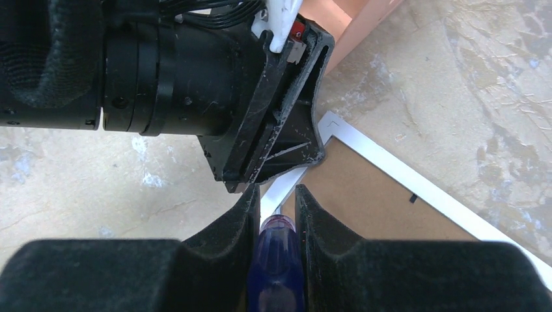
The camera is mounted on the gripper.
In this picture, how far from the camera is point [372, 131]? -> around 24.7cm
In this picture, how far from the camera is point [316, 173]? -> around 24.1cm
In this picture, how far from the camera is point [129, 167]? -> around 26.4cm
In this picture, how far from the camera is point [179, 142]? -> around 26.1cm
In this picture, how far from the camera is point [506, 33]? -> around 23.9cm
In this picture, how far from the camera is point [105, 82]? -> around 10.3cm
